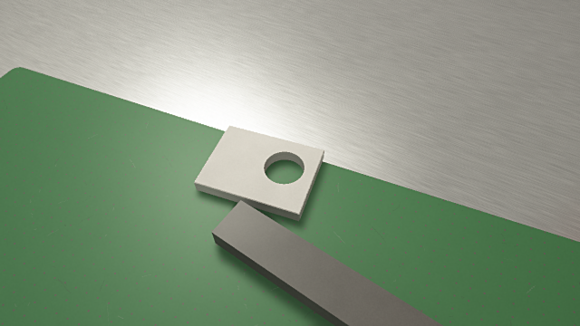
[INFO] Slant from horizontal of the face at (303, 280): 0 degrees
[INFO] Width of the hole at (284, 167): 1.2in
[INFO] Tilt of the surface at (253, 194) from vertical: 89 degrees
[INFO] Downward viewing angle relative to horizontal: 52 degrees
